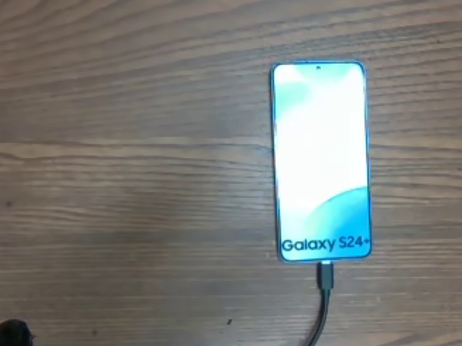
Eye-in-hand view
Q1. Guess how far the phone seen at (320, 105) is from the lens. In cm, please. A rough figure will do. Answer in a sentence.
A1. The phone seen at (320, 105) lies at roughly 36 centimetres from the camera.

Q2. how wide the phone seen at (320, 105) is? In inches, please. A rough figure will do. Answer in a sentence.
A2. Measured across, the phone seen at (320, 105) comes to 3 inches.

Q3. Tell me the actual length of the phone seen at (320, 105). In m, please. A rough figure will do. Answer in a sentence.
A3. Lengthwise, the phone seen at (320, 105) comes in at around 0.15 metres.

